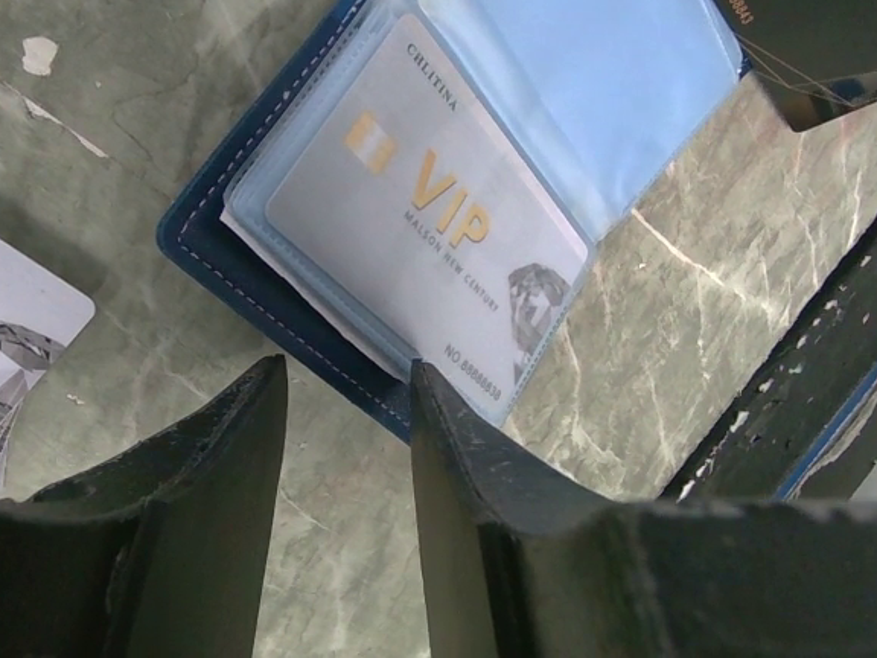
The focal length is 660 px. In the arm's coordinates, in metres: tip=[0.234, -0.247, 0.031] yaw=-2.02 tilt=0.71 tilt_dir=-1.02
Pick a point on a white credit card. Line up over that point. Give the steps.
White credit card: pixel (414, 207)
Where the gripper would land: (347, 373)
Offset right in the picture ≈ 0.017 m
Offset up in the picture ≈ 0.037 m
Picture right, in the arm's axes = (cos(yaw), sin(yaw)) = (cos(-2.02), sin(-2.02)) = (-0.434, -0.901)
Picture up, in the arm's axes = (-sin(yaw), cos(yaw)) = (0.901, -0.434)
Move = offset right × picture right + offset up × picture up = 0.017 × (-0.434, -0.901) + 0.037 × (0.901, -0.434) = (0.026, -0.031) m
New position = tip + move = (0.234, -0.247) + (0.026, -0.031) = (0.260, -0.278) m
Distance to move = √(0.026² + (-0.031)²) = 0.040 m
Lined up before the move (within 0.02 m)? 0.040 ≥ 0.02, so no
